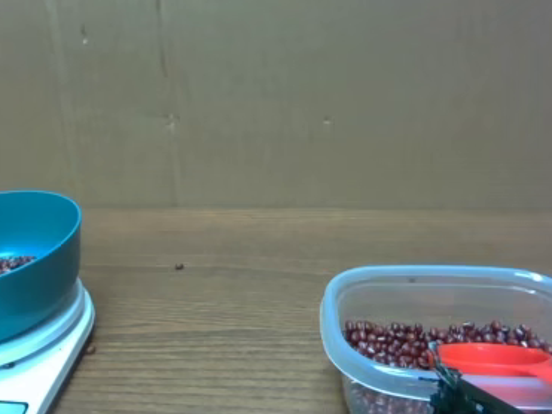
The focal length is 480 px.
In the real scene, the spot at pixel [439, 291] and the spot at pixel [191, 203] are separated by 0.372 m, point to point.
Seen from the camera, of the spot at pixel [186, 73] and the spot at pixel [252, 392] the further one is the spot at pixel [186, 73].
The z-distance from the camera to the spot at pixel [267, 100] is 0.588 m.
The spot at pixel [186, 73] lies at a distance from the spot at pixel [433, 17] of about 0.277 m.
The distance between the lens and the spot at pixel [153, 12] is 0.554 m.
